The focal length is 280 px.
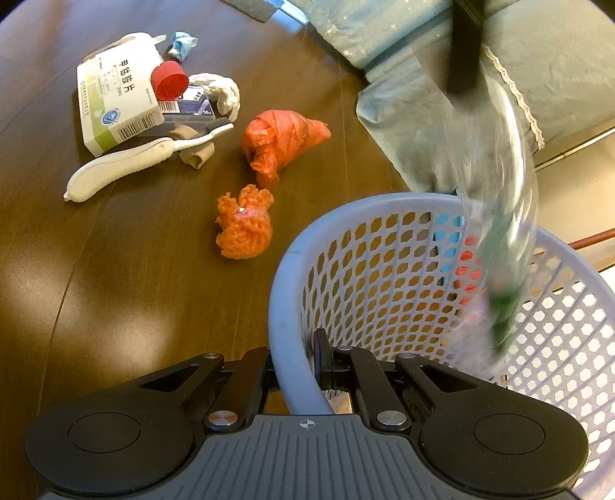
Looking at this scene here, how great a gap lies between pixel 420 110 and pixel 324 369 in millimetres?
693

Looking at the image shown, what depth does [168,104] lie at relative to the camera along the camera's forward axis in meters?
0.23

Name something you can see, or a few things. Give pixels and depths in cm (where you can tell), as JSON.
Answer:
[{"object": "crumpled red bag", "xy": [280, 140], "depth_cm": 29.6}, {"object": "white box", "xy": [115, 112], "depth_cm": 19.2}, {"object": "orange mesh wad", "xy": [244, 227]}, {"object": "table", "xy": [115, 288], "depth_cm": 19.2}, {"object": "blue scrap", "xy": [183, 44], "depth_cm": 28.2}]

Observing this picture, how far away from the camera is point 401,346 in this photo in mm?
242

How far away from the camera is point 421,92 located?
22.06 inches

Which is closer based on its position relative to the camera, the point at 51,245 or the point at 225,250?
the point at 51,245

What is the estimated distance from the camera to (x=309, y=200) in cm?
38.4

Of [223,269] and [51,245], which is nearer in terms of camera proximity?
[51,245]

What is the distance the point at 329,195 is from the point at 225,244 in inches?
8.69

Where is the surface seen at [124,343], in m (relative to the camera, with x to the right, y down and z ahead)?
(-0.131, 0.051, 0.185)

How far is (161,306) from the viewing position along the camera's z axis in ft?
0.70

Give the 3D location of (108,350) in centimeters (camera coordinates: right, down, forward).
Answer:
(-14.0, 5.6, 17.5)

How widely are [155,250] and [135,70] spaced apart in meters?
0.19

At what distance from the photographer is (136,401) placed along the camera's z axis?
0.06m

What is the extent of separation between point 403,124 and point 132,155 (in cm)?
61.2

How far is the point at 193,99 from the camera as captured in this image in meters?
0.26

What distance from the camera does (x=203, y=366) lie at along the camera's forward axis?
0.267 ft

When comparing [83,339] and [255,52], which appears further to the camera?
[255,52]
